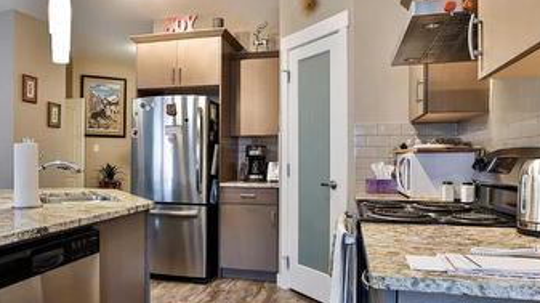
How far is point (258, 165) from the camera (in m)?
4.312
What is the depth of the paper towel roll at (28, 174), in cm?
182.9
